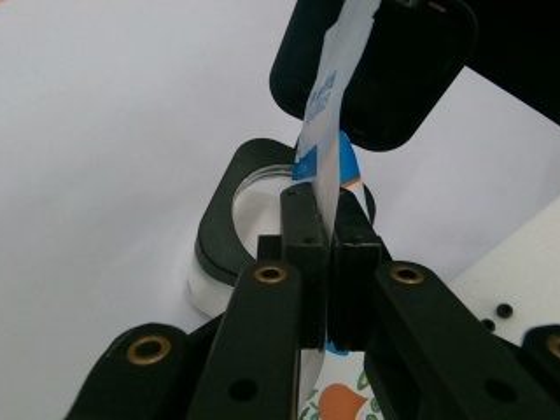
In camera coordinates, point 53,217 has a depth of 22.1 cm.
The straight-line distance between point 81,252 and point 273,39 is 25.5 cm.
Measured point to point, point 56,126 and point 224,391 are 25.8 cm apart.
